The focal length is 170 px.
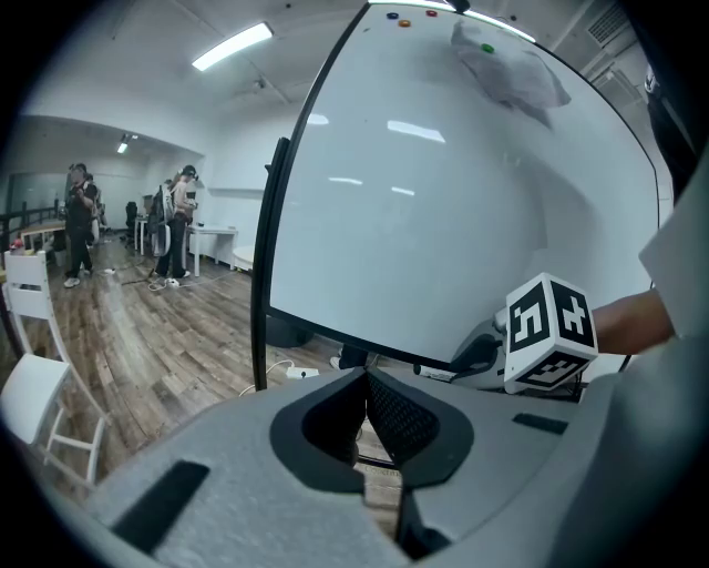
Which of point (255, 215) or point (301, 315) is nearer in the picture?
point (301, 315)

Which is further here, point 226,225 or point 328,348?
point 226,225

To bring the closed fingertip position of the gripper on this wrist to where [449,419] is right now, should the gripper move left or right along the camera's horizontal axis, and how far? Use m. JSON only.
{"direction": "right", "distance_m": 0.026}

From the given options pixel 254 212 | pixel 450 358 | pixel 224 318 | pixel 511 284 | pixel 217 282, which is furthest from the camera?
pixel 254 212

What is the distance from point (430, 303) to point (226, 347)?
1.561m

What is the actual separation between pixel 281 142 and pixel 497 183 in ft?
1.175

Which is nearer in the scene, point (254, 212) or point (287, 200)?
point (287, 200)

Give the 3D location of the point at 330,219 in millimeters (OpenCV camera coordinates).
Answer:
(-43, -102, 251)

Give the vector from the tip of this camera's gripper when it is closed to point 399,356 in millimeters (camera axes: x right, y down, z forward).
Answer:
(64, 73, 165)

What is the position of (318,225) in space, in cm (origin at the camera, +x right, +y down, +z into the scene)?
(-6.4, -9.4, 25.6)

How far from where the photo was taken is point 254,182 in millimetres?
2293

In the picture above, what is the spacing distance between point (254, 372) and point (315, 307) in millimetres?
262

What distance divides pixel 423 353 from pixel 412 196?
0.833 ft

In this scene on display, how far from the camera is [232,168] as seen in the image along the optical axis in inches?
90.50

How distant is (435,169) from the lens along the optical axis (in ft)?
0.672

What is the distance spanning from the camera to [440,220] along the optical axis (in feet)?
0.724

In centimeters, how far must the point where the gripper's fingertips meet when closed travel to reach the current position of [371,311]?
16.1

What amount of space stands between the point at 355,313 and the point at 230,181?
368.4 cm

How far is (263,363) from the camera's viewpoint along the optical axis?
1.164 ft

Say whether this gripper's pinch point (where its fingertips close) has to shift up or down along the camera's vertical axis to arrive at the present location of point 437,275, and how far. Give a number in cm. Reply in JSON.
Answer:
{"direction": "up", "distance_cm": 6.6}

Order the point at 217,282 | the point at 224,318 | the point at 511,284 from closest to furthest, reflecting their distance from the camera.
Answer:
the point at 511,284
the point at 224,318
the point at 217,282

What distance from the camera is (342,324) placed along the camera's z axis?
0.934ft

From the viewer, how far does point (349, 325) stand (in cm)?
28.3

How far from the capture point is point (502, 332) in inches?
5.83

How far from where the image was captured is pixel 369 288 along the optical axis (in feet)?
0.863

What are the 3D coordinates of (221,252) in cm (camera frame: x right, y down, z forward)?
(-265.0, -61.8, 268.0)

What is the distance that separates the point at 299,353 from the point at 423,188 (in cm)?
145.9
